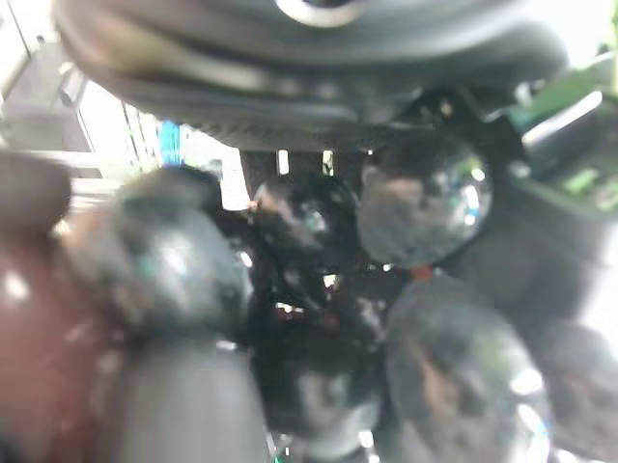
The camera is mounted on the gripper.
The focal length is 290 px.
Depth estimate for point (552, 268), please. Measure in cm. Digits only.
6.9
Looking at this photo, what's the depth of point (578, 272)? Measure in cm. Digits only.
6.7
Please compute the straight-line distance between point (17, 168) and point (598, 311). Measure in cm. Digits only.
11.4
